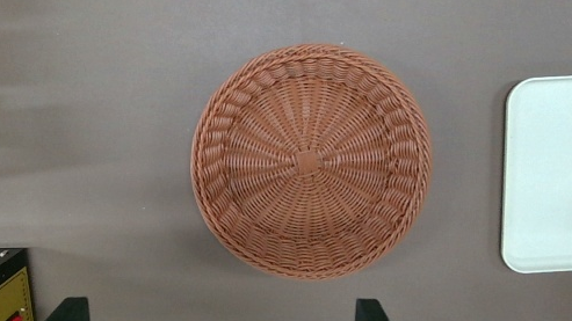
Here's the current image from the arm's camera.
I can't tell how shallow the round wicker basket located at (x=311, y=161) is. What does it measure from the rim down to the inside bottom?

47 millimetres

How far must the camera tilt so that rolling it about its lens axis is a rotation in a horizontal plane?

10°

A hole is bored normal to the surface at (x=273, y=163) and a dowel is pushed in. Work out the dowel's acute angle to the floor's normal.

0°

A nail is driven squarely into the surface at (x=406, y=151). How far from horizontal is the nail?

33°

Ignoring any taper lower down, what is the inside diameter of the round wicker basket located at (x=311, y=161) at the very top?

276 millimetres

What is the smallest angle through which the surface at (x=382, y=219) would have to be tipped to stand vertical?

44°

